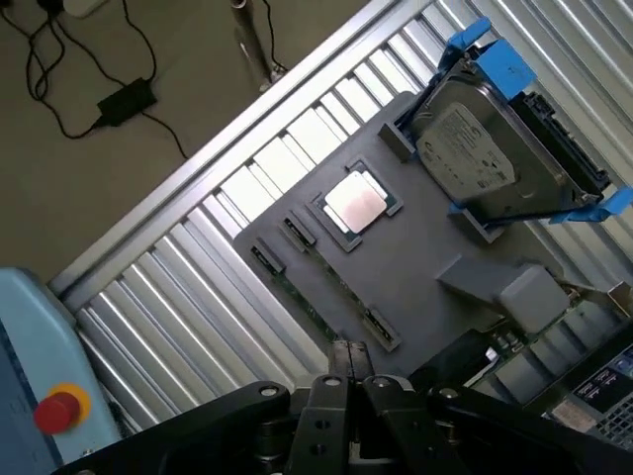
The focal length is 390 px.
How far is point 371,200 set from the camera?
329 millimetres

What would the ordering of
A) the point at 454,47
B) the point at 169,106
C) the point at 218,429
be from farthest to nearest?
the point at 169,106
the point at 454,47
the point at 218,429

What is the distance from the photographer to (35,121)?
1.215m

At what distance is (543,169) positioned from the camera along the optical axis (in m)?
0.200

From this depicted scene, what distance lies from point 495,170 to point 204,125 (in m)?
1.099

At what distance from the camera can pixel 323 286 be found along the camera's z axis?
345 mm

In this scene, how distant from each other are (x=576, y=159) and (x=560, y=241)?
183 millimetres

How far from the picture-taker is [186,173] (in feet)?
1.148

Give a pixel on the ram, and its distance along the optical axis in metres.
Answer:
[315,306], 0.346 metres

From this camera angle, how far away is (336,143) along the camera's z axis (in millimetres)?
348

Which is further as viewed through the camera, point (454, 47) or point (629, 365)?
point (629, 365)

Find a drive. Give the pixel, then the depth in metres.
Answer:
[485, 159], 0.241 metres

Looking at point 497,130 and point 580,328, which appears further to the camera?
point 580,328

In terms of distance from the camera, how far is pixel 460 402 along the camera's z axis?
100 millimetres

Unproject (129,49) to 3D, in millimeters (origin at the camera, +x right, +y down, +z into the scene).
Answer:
(-579, -596, 1195)

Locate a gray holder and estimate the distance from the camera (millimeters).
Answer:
(415, 268), 342 millimeters

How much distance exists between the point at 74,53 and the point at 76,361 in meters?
1.255

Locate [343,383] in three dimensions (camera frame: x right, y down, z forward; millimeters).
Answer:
(8, 40, 110)

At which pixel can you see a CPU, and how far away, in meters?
(355, 203), 0.329 meters

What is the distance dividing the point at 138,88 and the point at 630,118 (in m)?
1.229

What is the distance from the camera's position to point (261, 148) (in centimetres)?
35.1
